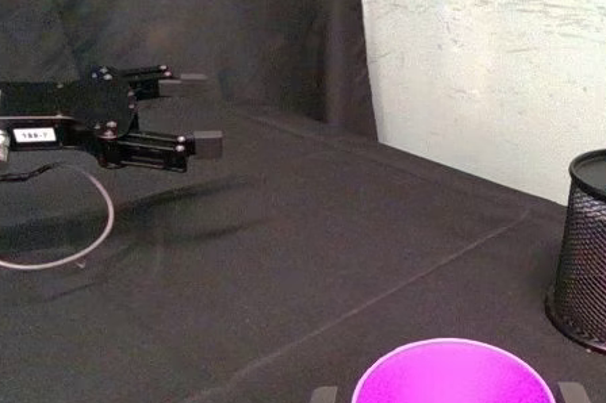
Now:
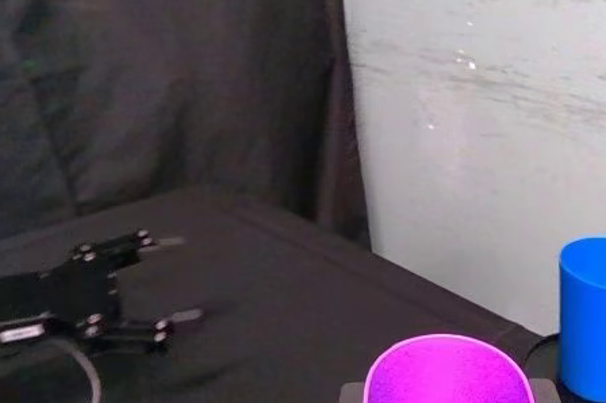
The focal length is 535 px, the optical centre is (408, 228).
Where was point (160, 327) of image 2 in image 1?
[181, 140]
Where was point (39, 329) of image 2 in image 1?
[53, 134]
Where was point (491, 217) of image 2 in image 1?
[515, 139]
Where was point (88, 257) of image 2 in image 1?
[107, 77]
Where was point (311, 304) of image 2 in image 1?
[332, 183]
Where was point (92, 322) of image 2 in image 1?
[109, 127]
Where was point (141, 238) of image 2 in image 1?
[162, 71]
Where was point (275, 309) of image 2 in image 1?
[294, 185]
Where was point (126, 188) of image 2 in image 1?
hidden
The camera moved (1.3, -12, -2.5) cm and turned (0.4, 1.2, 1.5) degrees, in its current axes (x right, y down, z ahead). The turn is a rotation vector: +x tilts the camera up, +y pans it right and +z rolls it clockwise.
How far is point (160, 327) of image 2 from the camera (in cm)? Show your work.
Match in image 1: (181, 140)
Lens distortion: small
Without the rotation = (181, 140) rotated by (-0.4, -1.2, -1.5) degrees = (166, 149)
Shift in y = 149 - 327 = -178 px
Pixels from centre = 149 - 228 = -79 px
Depth = (focal length * move down - pixels from centre * move ahead) / shift = (535 * (-12) - (-79) * (-2.5)) / (-178) = (-6420 - 197.5) / (-178) = -6617.5 / (-178) = 37.2 cm
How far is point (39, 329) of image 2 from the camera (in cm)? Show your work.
Match in image 1: (53, 134)
Lens distortion: small
Without the rotation = (53, 134) rotated by (-0.4, -1.2, -1.5) degrees = (35, 146)
Shift in y = 146 - 329 = -183 px
Pixels from centre = 146 - 228 = -82 px
Depth = (focal length * move down - pixels from centre * move ahead) / shift = (535 * (-12) - (-82) * (-2.5)) / (-183) = (-6420 - 205) / (-183) = -6625 / (-183) = 36.2 cm
